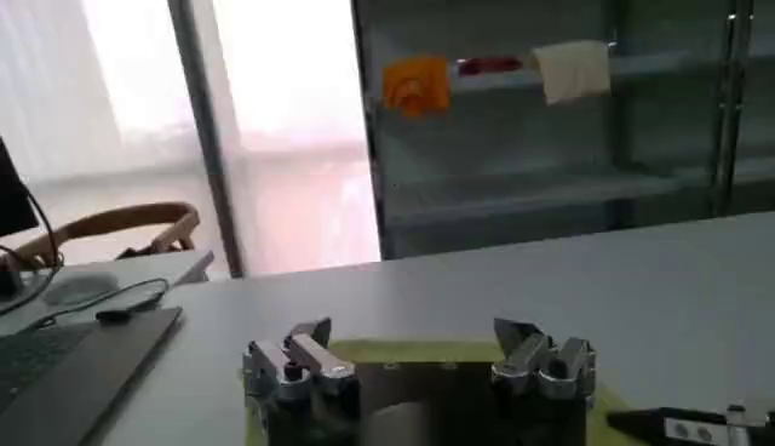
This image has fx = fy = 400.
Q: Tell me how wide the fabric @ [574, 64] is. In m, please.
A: 0.189
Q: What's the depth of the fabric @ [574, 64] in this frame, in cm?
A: 110.5
